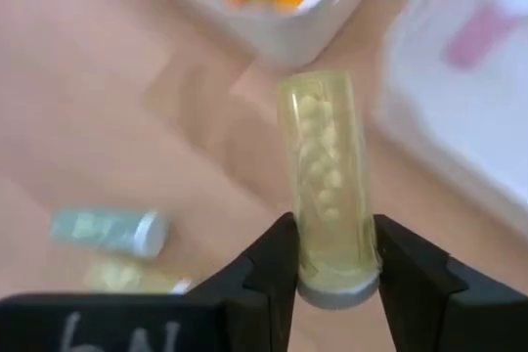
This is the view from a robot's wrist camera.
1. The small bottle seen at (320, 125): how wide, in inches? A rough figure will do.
approx. 1 in
